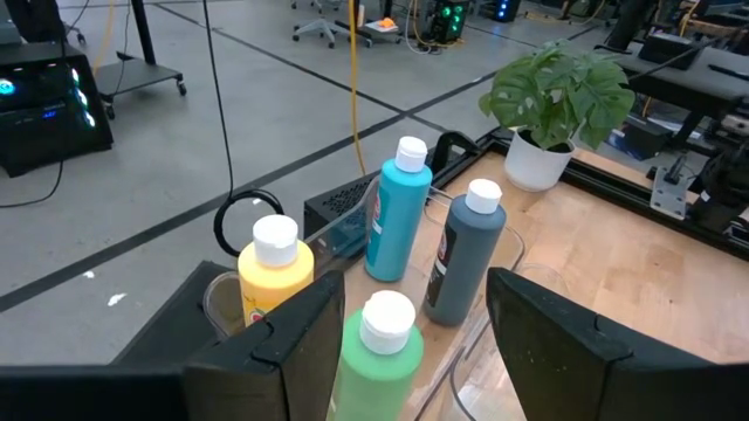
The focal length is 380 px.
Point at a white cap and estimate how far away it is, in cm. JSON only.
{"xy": [389, 313], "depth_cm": 19.5}
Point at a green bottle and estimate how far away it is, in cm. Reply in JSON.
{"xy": [383, 340], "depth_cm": 19.4}
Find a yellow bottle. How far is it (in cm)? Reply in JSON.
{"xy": [276, 259], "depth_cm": 23.3}
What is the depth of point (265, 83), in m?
3.048
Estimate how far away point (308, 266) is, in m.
0.251
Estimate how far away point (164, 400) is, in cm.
3.6
